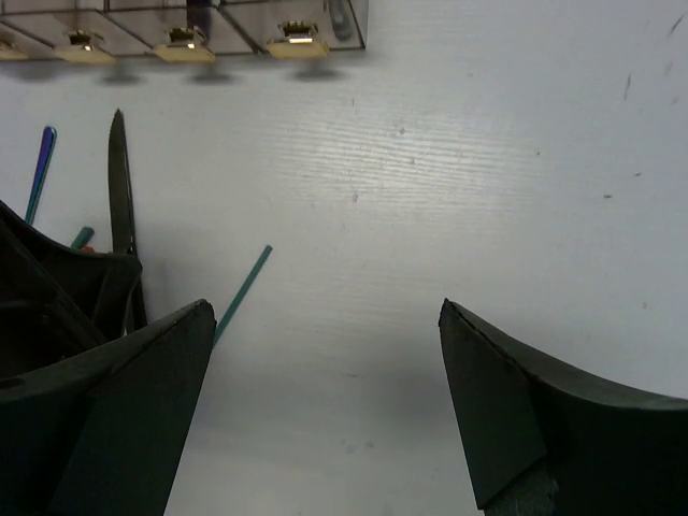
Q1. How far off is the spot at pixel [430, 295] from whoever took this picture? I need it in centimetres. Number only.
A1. 29.4

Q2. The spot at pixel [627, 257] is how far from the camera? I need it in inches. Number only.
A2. 10.5

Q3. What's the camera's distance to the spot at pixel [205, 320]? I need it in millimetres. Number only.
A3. 142

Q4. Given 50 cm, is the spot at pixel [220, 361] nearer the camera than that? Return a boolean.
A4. True

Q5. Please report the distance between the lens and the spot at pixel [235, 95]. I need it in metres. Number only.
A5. 0.314

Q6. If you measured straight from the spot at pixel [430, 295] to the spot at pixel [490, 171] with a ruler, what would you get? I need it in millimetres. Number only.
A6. 93

